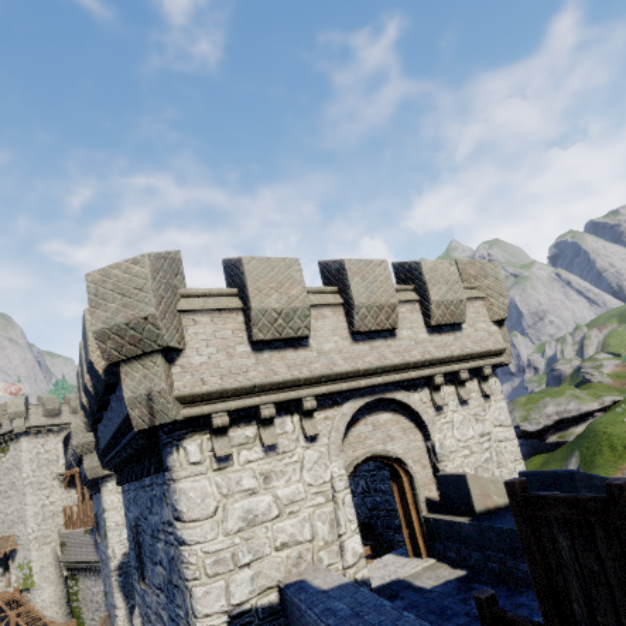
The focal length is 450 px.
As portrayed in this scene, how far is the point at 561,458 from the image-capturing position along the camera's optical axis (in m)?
45.5

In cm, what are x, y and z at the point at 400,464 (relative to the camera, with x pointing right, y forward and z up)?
(229, 1133, -396)

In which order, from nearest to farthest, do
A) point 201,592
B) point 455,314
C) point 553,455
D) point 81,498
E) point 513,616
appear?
point 513,616
point 201,592
point 455,314
point 81,498
point 553,455

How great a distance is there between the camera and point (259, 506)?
29.9 feet

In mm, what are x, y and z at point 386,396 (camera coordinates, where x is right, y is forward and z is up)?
(1905, 11302, -2168)

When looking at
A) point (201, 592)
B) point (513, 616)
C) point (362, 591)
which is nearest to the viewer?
point (513, 616)

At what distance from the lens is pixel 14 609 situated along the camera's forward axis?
1595 inches

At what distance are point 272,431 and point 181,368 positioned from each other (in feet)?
7.57

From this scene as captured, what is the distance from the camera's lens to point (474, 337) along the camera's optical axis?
1292cm

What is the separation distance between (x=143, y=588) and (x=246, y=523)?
6715mm

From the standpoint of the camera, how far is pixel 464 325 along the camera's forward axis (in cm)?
1289

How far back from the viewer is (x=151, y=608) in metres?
12.4

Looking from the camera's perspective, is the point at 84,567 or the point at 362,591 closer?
the point at 362,591

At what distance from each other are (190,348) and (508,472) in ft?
31.2

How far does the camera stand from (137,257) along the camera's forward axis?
350 inches

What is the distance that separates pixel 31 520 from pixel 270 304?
46258 mm

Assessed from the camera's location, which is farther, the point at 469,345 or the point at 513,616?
the point at 469,345

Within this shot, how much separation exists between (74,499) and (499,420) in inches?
1875

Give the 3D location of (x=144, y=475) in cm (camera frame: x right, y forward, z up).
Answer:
(-373, 1040, -370)

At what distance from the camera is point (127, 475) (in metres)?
13.6

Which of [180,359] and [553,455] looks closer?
[180,359]

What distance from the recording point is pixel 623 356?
6395cm

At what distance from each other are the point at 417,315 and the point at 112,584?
75.4ft
